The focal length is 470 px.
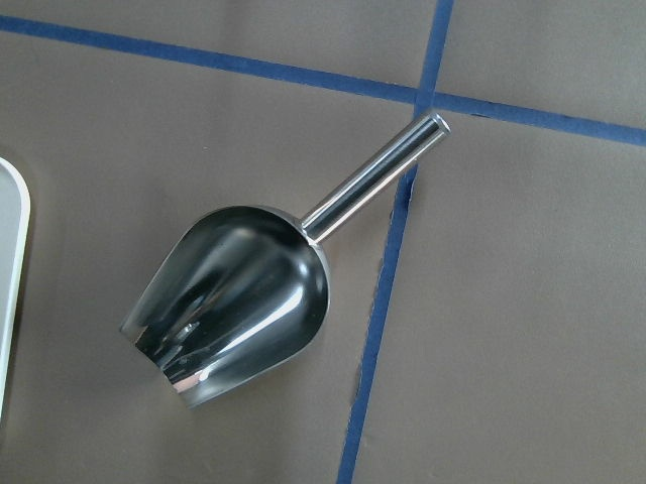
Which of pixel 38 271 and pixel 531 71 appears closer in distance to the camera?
pixel 531 71

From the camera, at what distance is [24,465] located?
0.331 metres

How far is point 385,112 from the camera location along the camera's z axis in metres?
0.296

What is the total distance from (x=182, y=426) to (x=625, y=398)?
0.965 ft

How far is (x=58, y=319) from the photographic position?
0.321 metres

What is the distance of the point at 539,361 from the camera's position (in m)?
0.302

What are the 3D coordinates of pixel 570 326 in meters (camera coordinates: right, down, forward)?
(0.158, 0.055, 0.299)

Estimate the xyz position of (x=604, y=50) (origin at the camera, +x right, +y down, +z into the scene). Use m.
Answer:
(0.172, -0.116, 0.285)

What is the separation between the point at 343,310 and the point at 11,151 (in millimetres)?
248

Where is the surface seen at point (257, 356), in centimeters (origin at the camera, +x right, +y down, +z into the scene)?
(-4.1, 7.2, 28.8)

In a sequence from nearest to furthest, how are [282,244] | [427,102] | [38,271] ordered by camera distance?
[282,244]
[427,102]
[38,271]

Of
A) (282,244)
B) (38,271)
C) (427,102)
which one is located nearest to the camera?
(282,244)

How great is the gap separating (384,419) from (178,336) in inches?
5.75

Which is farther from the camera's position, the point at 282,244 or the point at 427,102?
the point at 427,102

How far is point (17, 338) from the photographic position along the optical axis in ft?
1.062

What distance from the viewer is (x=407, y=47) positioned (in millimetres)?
293

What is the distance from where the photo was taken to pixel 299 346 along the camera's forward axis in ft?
0.917

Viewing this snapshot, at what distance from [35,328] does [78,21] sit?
209mm

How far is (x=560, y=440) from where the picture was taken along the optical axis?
1.001 feet

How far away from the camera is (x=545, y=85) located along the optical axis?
0.947 ft

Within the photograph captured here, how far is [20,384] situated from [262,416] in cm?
17.3

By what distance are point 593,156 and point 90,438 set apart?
38.4 cm
